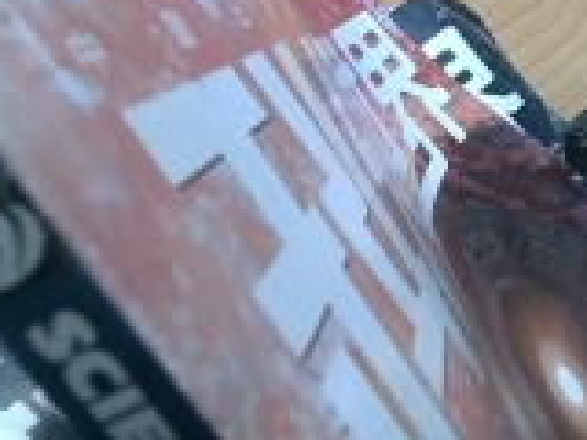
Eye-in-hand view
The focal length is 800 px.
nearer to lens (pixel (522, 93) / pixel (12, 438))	Pixel (12, 438).
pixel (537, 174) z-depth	19.7cm.
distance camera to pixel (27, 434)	13.9cm.
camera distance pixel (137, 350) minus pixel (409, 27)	-17.3cm.
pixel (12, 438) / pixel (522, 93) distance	15.9cm.
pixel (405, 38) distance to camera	21.2cm.
